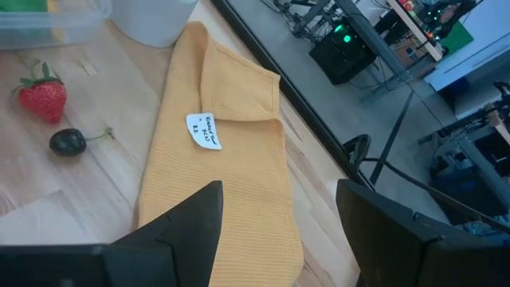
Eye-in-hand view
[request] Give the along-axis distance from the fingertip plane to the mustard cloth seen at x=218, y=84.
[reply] 26.3 cm.
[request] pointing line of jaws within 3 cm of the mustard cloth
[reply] No.
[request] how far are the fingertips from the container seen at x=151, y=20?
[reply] 30.2 cm.
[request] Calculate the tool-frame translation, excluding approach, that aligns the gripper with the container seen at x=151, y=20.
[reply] 14.0 cm to the left, then 8.7 cm up.
